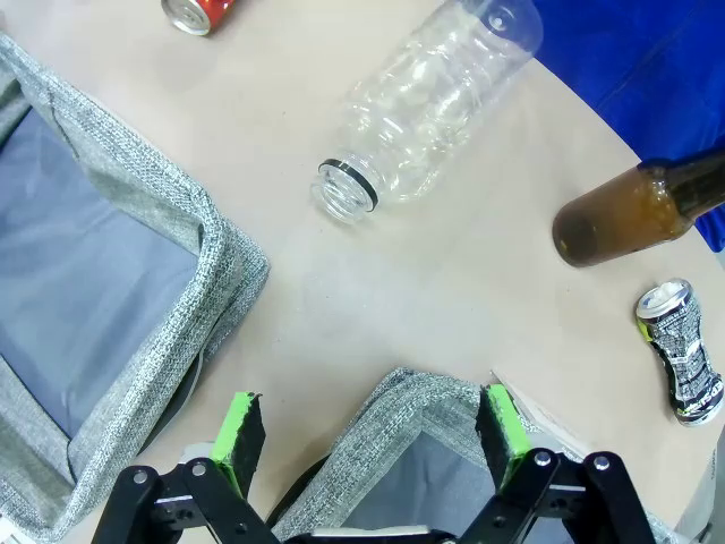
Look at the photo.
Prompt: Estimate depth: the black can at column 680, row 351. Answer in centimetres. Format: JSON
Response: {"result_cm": 27}

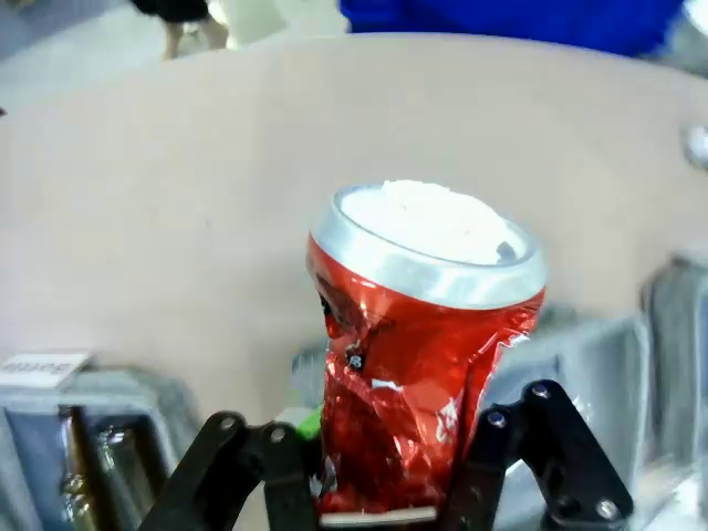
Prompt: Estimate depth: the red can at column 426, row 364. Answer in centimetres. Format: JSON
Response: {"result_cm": 10}

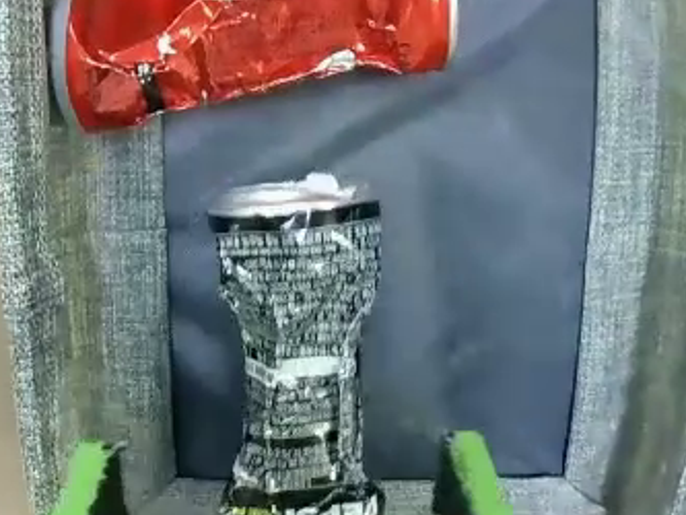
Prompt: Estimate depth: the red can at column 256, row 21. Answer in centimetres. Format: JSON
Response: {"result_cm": 21}

